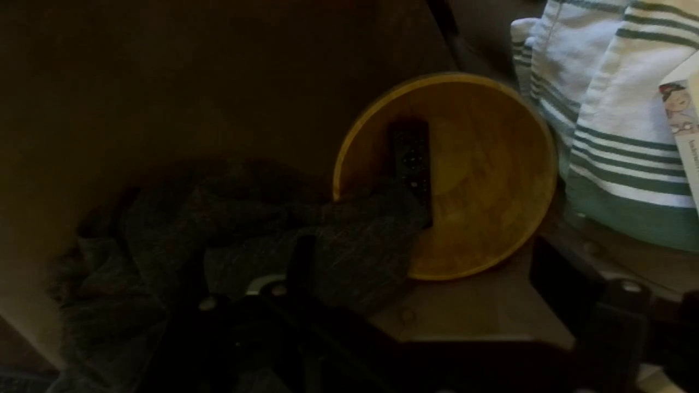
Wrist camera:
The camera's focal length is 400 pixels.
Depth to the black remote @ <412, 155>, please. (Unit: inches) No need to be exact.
It's roughly 22 in from the lens.
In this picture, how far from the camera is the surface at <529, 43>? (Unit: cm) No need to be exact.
I'd say 42 cm.
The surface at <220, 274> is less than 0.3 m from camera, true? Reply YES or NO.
NO.
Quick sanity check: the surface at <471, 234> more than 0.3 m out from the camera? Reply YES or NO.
YES.
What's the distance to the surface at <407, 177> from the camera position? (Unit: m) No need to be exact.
Its depth is about 0.56 m.
